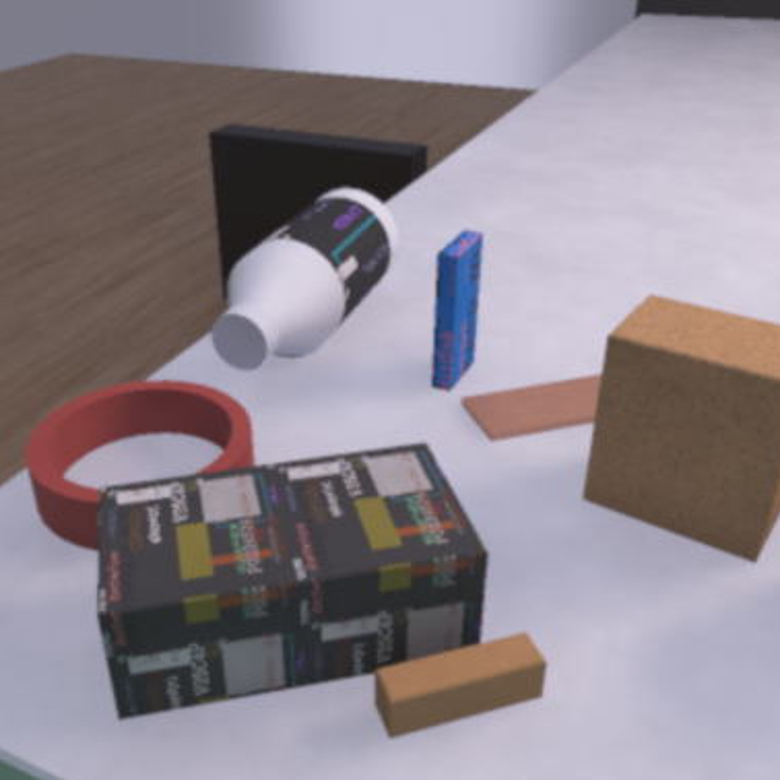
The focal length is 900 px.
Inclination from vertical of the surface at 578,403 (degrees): 90
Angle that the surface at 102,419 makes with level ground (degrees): 90
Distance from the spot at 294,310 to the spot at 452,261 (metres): 0.082
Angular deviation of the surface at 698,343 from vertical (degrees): 90
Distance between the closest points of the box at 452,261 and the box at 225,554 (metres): 0.112
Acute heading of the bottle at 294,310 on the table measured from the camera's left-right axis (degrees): 71
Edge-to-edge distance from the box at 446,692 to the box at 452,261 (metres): 0.176
